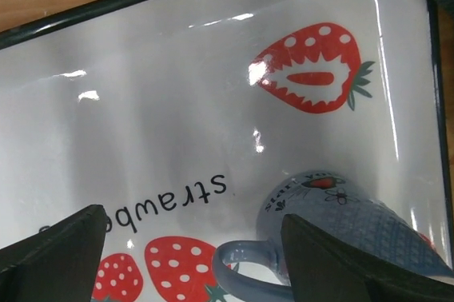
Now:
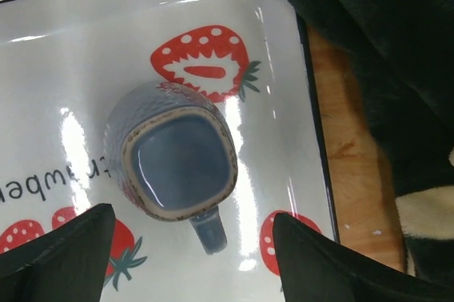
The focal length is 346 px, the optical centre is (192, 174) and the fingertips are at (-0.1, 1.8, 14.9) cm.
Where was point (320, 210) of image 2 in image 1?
[435, 223]
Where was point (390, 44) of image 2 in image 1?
out of view
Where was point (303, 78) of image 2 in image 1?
[427, 76]
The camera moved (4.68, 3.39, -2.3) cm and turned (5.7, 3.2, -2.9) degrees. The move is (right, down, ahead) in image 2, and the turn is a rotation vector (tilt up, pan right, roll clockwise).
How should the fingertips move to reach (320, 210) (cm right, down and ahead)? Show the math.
Match in image 1: (435, 223)
Lens distortion: small
With the camera's turn undone = (435, 223) rotated by (-5.7, -3.2, 2.9) degrees = (408, 268)
Parallax in x = 408 - 320 = 88 px
Pixels from centre = 408 - 192 = 216 px
Depth = (focal length * move right - pixels from centre * move ahead) / parallax = (346 * 4.68 - 216 * (-2.3)) / 88 = (1619.28 - (-496.8)) / 88 = 2116.08 / 88 = 24.0 cm
Right of the camera = (x - centre x) * depth / focal length = (320 - 192) * 24.0 / 346 = 8.9 cm
Down from the camera = (y - centre y) * depth / focal length = (210 - 174) * 24.0 / 346 = 2.5 cm
From the fingertips = (right, down, depth) - fingertips = (8.9, 2.5, 24.0) - (-0.1, 1.8, 14.9) = (9.0, 0.7, 9.1) cm
Between the fingers? no
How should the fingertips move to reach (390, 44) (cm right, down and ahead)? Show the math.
Match in image 1: out of view, so can't triangulate
Estimated depth: about 14.8 cm
Right of the camera = (x - centre x) * depth / focal length = (390 - 192) * 14.8 / 346 = 8.5 cm
Down from the camera = (y - centre y) * depth / focal length = (44 - 174) * 14.8 / 346 = -5.6 cm
From the fingertips = (right, down, depth) - fingertips = (8.5, -5.6, 14.8) - (-0.1, 1.8, 14.9) = (8.6, -7.4, -0.1) cm
Between the fingers? no
